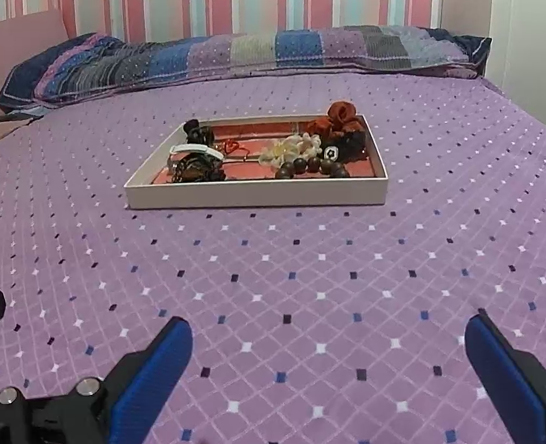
### What's the z-distance of the surface at (463, 136) from the camera? Reply in plain English.
It's about 0.519 metres away.

### At what distance from the camera does the surface at (410, 73) appear? Reply in plain English.
The surface at (410, 73) sits about 1.048 metres away.

### Which sits further from the lens, the surface at (223, 221) or the surface at (209, 161)? Reply in plain English.
Looks like the surface at (209, 161).

### Give the 3D distance separating the surface at (410, 73) and the surface at (223, 221). Reply in plain English.
Somewhere around 1.017 metres.

### The surface at (497, 236) is how far from the camera? Reply in plain English.
It's 0.298 metres away.

### Estimate depth: the surface at (441, 296). Reply in plain English.
0.246 metres from the camera.

